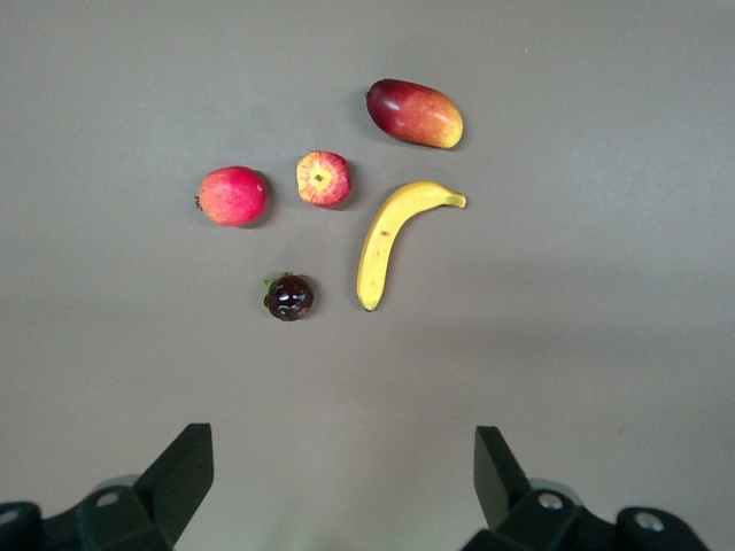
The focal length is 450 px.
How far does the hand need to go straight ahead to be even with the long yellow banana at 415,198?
about 40.1 centimeters

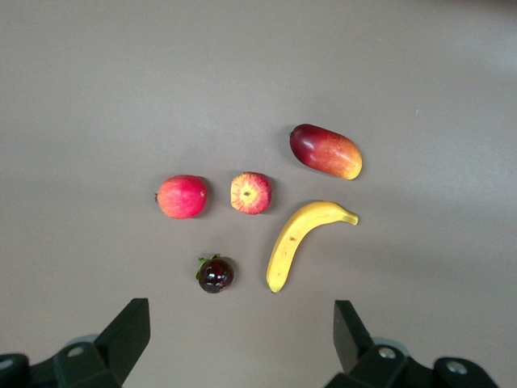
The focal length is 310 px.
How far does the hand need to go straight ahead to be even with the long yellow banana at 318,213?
about 34.2 centimeters

